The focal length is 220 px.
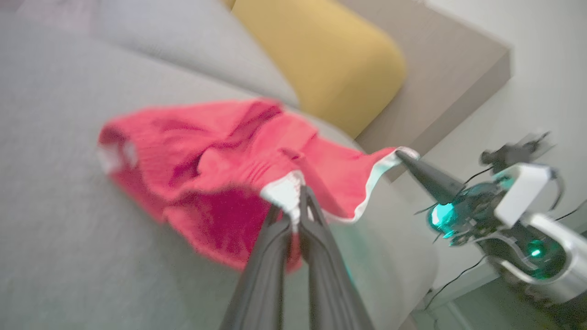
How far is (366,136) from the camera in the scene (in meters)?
1.00

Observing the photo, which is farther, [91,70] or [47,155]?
[91,70]

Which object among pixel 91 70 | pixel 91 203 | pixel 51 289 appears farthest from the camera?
pixel 91 70

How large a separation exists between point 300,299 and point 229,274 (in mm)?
70

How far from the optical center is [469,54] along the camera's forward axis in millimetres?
756

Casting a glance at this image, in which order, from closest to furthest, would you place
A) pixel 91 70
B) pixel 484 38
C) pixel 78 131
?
pixel 78 131 → pixel 91 70 → pixel 484 38

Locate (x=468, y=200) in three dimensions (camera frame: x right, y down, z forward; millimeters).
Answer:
(189, 27, 239)

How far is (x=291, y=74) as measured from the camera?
88.6cm

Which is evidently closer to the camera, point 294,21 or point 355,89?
point 355,89

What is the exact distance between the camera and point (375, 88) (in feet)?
2.75

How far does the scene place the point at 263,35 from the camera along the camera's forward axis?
102.5cm

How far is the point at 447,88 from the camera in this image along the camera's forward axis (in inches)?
31.52

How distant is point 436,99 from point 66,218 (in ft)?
3.33

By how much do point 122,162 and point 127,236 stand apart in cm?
5.6

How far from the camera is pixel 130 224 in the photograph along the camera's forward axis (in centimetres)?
15.2

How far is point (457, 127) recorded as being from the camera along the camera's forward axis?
3.267 ft

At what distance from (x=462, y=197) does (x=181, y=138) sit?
0.29 m

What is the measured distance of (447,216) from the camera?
257 millimetres

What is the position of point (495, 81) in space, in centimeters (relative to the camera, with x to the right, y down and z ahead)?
(77.6, -36.4, 83.2)

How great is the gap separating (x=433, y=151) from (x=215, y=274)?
45.85 inches

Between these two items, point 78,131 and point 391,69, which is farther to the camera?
point 391,69

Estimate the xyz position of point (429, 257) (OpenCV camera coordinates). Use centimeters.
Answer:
(26.8, 16.3, 43.6)

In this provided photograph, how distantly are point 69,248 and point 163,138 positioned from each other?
0.284 feet
